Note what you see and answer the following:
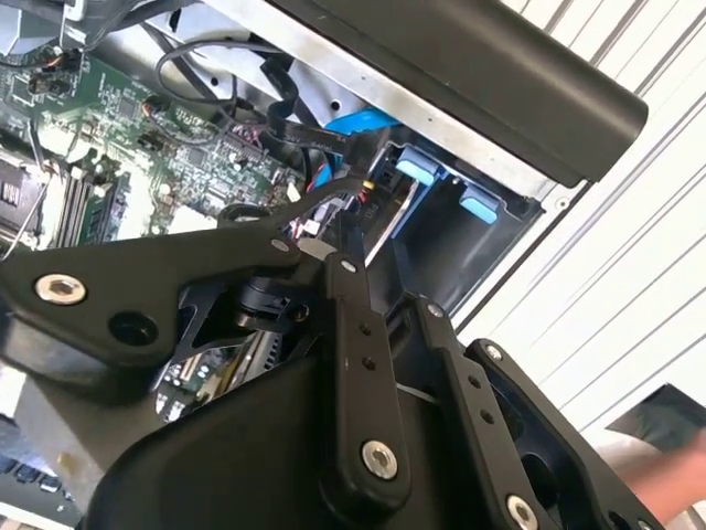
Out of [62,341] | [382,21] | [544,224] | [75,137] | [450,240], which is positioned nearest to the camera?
[62,341]

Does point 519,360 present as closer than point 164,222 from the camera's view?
No

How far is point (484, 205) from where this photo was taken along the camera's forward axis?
7.09 inches

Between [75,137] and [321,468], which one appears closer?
[321,468]

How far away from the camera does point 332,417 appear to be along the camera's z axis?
0.070m

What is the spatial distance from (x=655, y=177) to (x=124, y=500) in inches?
14.92

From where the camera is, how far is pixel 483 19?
14.4 centimetres

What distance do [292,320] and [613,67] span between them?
0.296m

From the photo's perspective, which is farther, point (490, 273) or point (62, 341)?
point (490, 273)

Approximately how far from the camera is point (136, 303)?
0.073m

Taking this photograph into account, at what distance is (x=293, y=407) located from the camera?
76 millimetres

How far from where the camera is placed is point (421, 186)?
7.70 inches

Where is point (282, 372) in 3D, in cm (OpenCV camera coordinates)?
(-1.3, 2.1, 8.3)

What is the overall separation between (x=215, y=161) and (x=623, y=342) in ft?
1.265

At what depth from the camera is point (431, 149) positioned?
0.585 ft

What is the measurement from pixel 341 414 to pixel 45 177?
15.16 inches

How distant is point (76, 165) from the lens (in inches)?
13.57

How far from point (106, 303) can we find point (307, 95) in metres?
0.182

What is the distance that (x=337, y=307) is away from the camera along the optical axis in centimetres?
9.9

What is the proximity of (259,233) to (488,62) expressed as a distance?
99 mm

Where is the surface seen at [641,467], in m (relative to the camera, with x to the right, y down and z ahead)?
(0.419, 0.295, 0.624)

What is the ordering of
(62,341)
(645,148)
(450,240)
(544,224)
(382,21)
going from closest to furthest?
1. (62,341)
2. (382,21)
3. (544,224)
4. (450,240)
5. (645,148)

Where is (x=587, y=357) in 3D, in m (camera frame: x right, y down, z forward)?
(0.221, 0.088, 0.406)
